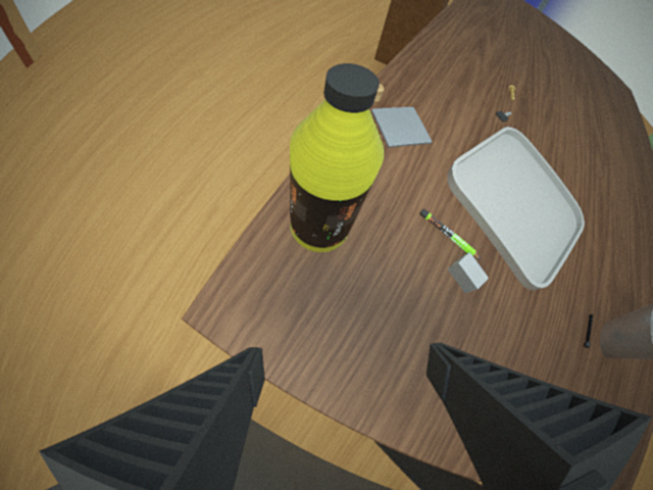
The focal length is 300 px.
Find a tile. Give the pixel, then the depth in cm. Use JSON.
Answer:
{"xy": [401, 127], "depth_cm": 39.8}

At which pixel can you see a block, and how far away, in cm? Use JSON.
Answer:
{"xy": [467, 274], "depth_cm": 30.8}

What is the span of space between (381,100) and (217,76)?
1365 millimetres

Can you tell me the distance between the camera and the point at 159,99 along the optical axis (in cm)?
129.6

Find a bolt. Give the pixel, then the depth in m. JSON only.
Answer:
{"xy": [589, 332], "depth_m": 0.321}

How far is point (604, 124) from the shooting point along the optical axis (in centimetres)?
54.1

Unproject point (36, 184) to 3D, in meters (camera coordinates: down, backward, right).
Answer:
(-0.330, -1.063, -1.577)

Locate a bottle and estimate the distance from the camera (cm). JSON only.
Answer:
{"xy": [334, 159], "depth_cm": 18.1}

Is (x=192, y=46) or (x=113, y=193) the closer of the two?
(x=113, y=193)

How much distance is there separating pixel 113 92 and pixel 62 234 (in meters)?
0.901

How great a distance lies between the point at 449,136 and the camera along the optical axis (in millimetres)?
410

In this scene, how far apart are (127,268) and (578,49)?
2.037m

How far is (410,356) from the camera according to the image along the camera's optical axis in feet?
0.983

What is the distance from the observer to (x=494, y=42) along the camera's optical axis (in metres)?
0.562

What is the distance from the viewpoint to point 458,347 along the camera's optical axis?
12.10 inches

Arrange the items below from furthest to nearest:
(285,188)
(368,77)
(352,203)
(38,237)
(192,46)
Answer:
1. (192,46)
2. (38,237)
3. (285,188)
4. (352,203)
5. (368,77)

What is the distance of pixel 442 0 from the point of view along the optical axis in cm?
101.5

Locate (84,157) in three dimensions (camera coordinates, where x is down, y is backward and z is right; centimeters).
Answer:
(-44.7, -114.2, -124.2)

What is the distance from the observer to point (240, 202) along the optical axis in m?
1.146

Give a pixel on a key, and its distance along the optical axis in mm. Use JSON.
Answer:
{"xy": [503, 115], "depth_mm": 447}

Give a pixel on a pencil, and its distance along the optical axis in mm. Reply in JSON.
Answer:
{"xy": [448, 233], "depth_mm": 345}

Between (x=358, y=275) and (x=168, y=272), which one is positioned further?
(x=168, y=272)

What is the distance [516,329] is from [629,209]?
1.669 feet
